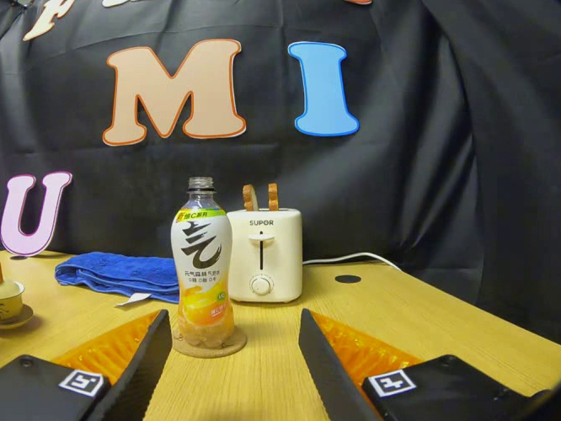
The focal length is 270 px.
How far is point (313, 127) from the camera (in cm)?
66.5
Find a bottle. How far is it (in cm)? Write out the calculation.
Pixel: (201, 240)
Opposite edges: (175, 263), (229, 261)
Span in the image = sqrt((229 - 175)**2 + (263 - 261)**2) = 54 px
True span ~ 5.4 cm
Distance = focal length * true span / span in the image = 270 * 5.4 / 54 = 27.0 cm
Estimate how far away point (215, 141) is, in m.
0.726
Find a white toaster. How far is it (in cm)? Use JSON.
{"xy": [264, 257], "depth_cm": 39.7}
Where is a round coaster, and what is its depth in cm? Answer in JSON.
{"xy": [235, 343], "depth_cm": 27.3}
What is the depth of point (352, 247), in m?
0.639
